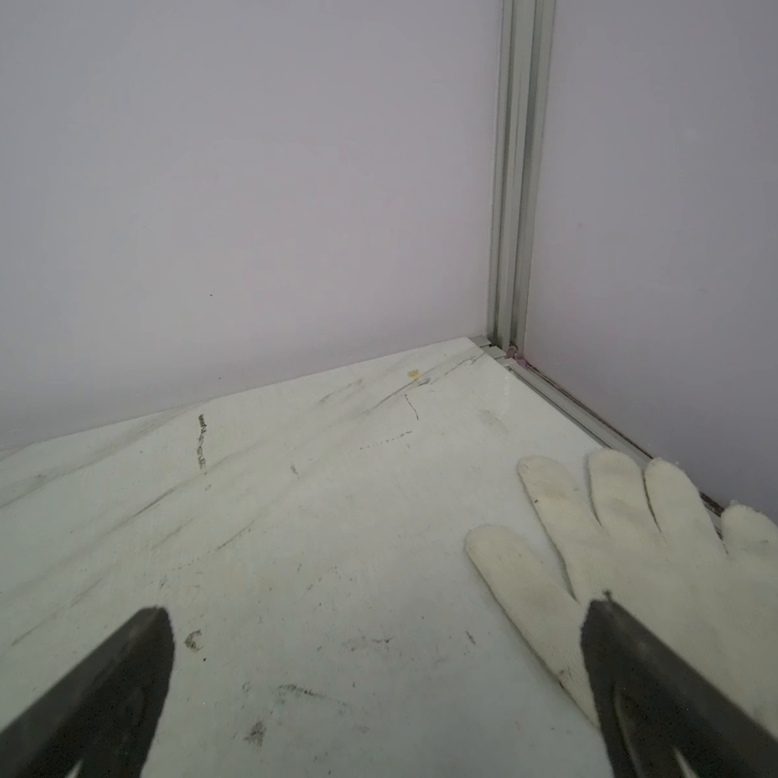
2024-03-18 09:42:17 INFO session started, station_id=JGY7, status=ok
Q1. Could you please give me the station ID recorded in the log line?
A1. The station ID is JGY7.

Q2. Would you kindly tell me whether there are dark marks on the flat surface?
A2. Yes, there are several dark marks and scuffs on it.

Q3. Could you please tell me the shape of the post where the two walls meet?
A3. It is a long, straight, narrow upright strip with grooves running along it.

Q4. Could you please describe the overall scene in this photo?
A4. The photo shows a scuffed, pale surface with streaks and dark marks, enclosed by plain light walls that meet at a corner post. A pale fabric item lies at the right, and two dark gripper fingers show at the bottom edge.

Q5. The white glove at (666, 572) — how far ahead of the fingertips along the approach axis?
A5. Looks like 9.4 centimeters.

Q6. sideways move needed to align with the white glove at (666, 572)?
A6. Should be 15.2 centimeters right.

